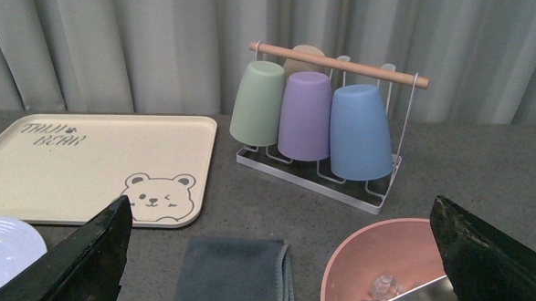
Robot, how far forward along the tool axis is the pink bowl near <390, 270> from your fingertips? 15.6 centimetres
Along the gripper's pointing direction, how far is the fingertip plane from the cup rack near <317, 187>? 33.5 centimetres
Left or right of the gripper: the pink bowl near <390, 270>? right
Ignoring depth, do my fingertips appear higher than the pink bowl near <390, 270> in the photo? yes
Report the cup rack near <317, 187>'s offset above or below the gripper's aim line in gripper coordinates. 27.4 centimetres down
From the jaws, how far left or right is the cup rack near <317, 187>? 9.7 centimetres right
